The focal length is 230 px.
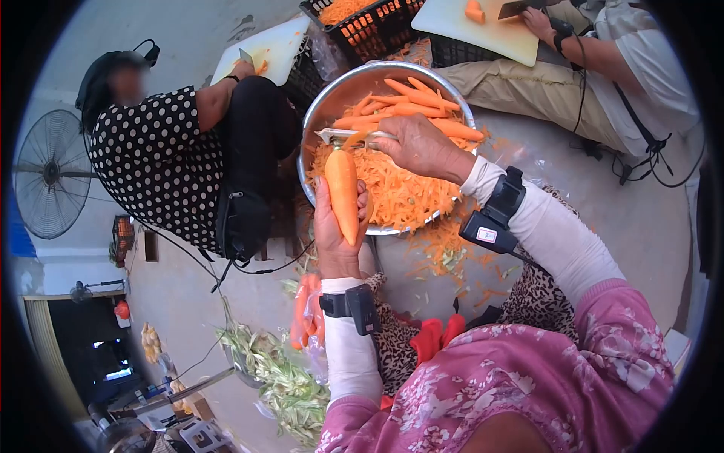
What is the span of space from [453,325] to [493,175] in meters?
0.386

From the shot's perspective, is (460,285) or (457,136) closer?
(457,136)

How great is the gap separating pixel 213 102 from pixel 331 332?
1.792ft

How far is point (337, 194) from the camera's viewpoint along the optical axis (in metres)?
0.313

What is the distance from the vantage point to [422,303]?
2.385 ft

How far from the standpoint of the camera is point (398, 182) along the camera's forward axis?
1.939 feet

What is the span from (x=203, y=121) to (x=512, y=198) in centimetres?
58.6

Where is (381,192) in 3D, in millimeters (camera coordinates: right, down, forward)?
(48, -74, 617)

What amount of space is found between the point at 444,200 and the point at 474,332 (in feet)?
1.144

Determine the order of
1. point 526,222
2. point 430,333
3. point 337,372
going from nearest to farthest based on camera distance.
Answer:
1. point 526,222
2. point 337,372
3. point 430,333

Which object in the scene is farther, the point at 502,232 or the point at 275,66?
the point at 275,66

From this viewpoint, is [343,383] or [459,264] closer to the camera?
[343,383]

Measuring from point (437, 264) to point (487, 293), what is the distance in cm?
20.4

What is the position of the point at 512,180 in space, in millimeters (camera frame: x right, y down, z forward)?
(169, -46, 219)

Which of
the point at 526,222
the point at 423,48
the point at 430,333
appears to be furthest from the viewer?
the point at 423,48

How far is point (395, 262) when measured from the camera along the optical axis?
0.770 meters

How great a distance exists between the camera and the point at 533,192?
208 mm

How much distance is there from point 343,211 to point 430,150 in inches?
5.55

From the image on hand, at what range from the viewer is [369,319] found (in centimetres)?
28.9

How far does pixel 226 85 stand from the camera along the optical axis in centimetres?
42.8

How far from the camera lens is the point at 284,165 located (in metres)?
0.922

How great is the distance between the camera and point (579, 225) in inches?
6.87

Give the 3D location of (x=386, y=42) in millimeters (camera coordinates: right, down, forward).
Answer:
(93, -706, 713)
